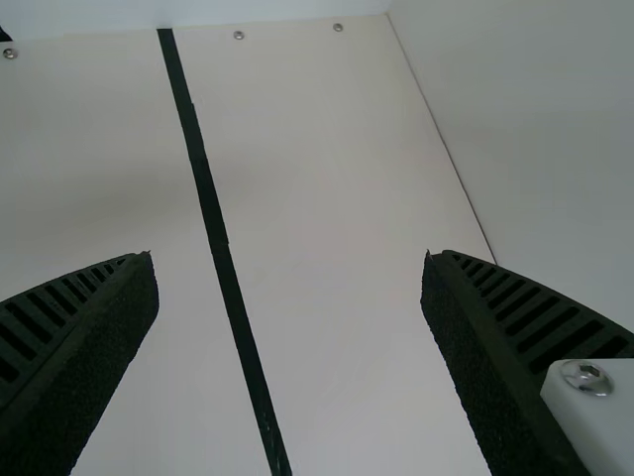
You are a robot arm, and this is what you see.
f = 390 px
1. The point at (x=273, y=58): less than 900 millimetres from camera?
Yes
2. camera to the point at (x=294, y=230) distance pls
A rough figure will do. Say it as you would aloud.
Four hundred thirty-three millimetres
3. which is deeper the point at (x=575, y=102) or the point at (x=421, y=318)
The point at (x=421, y=318)
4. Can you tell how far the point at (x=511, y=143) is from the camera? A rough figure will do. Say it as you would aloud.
Four hundred sixteen millimetres
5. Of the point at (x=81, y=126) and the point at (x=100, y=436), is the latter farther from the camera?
No
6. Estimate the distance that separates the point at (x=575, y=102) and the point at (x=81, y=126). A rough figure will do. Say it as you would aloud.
Four hundred ninety-four millimetres
